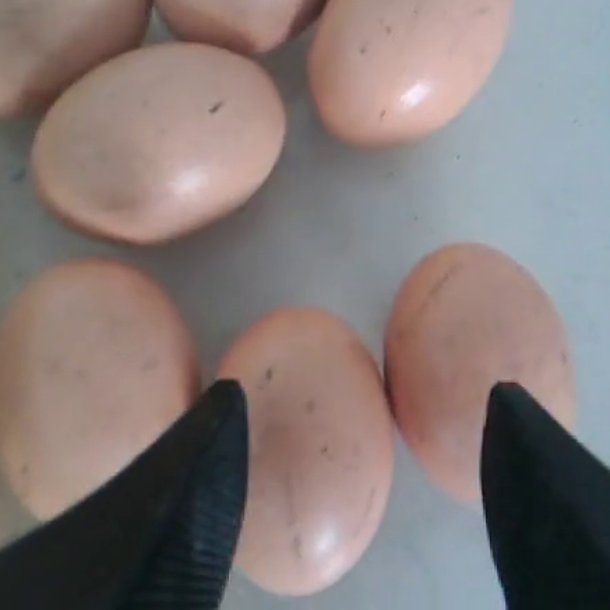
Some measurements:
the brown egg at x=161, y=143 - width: 5 cm
